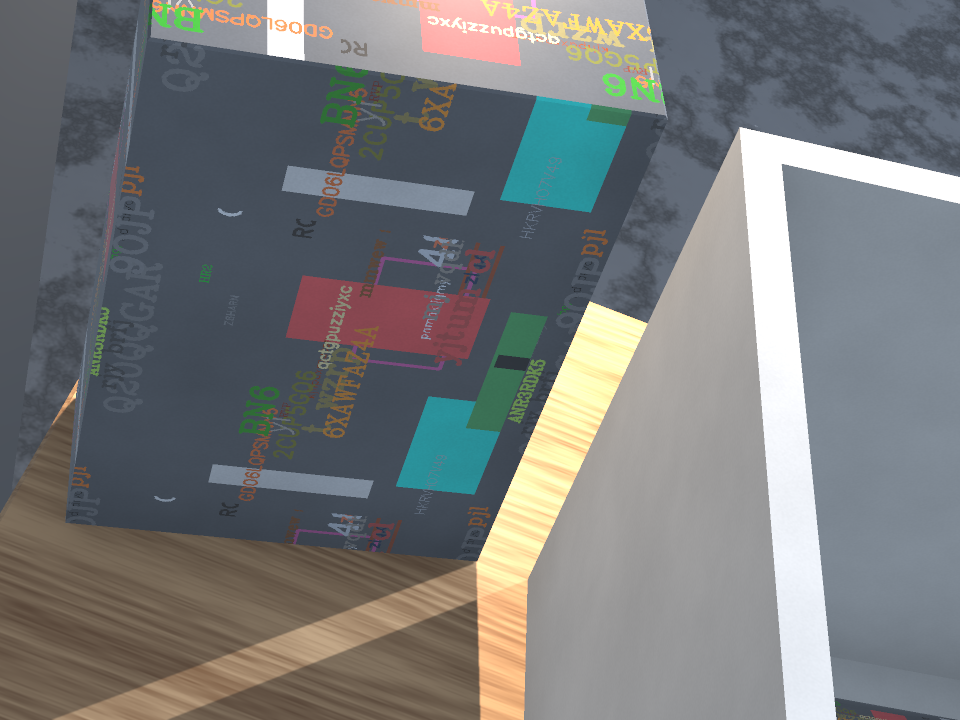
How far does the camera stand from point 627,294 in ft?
6.861

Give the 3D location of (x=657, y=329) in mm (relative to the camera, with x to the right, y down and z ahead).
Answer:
(53, -9, 597)

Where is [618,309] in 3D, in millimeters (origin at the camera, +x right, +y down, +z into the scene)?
(145, -53, 2073)

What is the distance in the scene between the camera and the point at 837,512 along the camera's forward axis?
2.153 ft

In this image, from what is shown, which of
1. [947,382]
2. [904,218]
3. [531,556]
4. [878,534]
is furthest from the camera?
[531,556]

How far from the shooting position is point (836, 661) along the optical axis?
2.350 ft

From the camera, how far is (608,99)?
552mm

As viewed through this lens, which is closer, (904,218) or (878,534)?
(904,218)

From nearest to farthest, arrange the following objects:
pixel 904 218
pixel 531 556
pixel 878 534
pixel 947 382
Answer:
pixel 904 218
pixel 947 382
pixel 878 534
pixel 531 556

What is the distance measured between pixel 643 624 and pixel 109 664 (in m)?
0.193

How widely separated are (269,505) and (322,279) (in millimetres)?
112

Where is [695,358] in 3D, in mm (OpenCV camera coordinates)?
(60, 0, 548)

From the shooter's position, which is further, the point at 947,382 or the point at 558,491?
the point at 558,491

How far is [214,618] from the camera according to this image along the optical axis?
665mm

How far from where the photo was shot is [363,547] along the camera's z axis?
27.42 inches

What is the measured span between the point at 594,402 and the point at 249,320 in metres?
0.207

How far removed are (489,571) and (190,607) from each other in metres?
0.109

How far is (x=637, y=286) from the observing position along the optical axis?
2103 mm

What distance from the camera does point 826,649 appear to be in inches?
17.18

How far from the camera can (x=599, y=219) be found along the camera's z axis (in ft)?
1.910

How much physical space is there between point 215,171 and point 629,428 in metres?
0.149

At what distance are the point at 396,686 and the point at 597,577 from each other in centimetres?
9.6

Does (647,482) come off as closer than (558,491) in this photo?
Yes
